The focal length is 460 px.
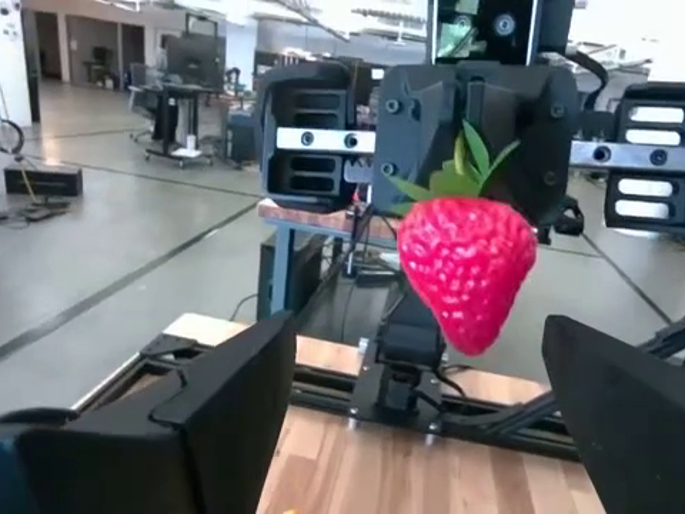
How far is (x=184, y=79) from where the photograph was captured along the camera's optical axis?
5.67m

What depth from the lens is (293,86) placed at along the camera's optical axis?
0.676 ft

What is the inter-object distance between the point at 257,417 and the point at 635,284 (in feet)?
14.77

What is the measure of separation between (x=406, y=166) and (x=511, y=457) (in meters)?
0.55

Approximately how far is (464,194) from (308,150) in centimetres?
10.7

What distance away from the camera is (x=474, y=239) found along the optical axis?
0.10m

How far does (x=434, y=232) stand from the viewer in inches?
3.91

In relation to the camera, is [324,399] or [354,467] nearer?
[354,467]

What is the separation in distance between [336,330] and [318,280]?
0.32 m

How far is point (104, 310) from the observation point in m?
2.55

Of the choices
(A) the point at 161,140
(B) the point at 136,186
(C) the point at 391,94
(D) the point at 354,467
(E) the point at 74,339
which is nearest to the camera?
(C) the point at 391,94

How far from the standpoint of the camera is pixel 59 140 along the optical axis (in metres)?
5.60

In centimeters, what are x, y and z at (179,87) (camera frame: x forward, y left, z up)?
(562.0, 192.5, 200.4)

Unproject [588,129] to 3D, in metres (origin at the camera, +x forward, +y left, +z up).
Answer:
(0.177, -0.098, 0.051)

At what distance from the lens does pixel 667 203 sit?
17.5 centimetres

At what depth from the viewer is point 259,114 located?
0.679 ft

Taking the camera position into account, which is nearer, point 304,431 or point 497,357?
point 304,431

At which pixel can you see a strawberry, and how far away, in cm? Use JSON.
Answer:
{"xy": [467, 269], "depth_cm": 9.6}
